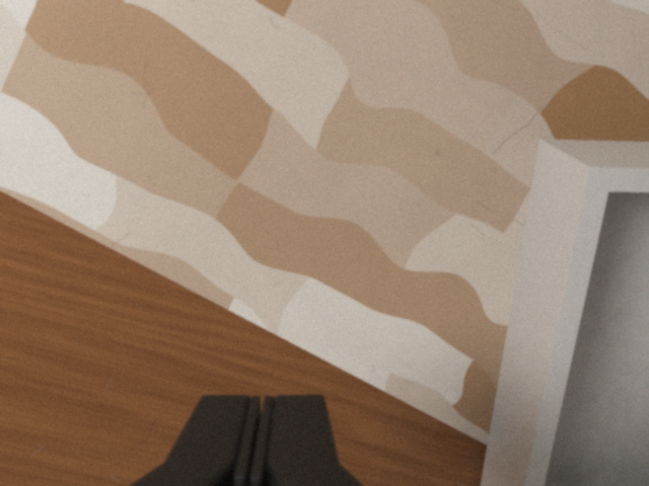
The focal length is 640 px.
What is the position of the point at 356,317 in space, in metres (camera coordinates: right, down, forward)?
(0.010, 0.023, 0.194)

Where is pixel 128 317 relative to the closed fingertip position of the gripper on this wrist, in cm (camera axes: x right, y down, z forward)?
(-4.7, -1.2, 7.3)

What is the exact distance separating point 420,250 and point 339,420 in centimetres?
6.5

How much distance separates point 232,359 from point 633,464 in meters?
0.144

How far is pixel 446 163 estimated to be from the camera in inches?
7.01

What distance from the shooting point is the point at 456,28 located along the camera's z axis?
0.540 feet

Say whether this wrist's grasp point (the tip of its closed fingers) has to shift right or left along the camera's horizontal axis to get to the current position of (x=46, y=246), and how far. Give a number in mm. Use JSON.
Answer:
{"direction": "left", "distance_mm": 67}

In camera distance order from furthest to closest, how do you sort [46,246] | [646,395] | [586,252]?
1. [646,395]
2. [46,246]
3. [586,252]

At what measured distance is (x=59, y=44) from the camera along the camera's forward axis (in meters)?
0.158

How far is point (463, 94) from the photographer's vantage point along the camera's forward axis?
0.562 ft

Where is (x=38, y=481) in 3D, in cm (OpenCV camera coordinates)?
(-9.4, 7.9, 20.9)

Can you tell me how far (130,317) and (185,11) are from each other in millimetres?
89

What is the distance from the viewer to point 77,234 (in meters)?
0.179

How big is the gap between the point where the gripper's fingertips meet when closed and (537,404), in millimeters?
94

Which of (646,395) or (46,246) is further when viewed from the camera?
(646,395)

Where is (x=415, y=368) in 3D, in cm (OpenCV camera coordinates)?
(2.9, 4.0, 20.3)

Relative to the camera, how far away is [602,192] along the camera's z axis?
153mm

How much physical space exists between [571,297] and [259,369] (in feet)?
0.312

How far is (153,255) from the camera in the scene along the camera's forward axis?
0.181 m

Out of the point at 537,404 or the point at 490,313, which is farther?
the point at 490,313

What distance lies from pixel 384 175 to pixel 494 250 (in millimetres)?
41

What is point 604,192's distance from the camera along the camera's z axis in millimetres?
153

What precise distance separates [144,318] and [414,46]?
110mm

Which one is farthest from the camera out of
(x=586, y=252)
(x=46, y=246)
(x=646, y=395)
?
(x=646, y=395)

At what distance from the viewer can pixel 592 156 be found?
0.527 ft
